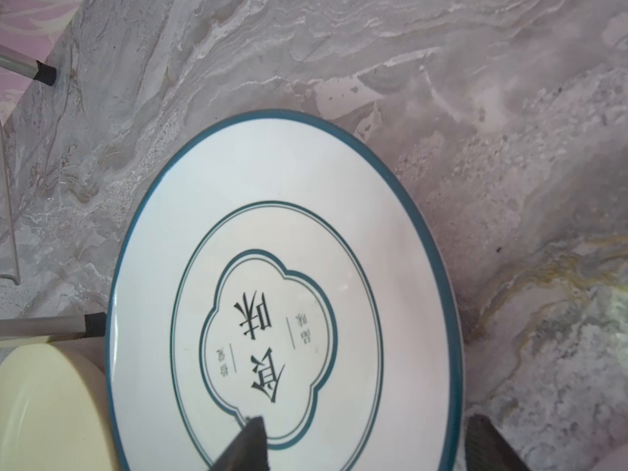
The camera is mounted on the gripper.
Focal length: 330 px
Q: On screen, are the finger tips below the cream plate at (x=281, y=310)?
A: yes
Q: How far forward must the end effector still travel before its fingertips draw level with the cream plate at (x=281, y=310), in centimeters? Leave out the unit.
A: 6.9
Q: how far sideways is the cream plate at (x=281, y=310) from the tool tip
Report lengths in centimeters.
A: left by 3.8
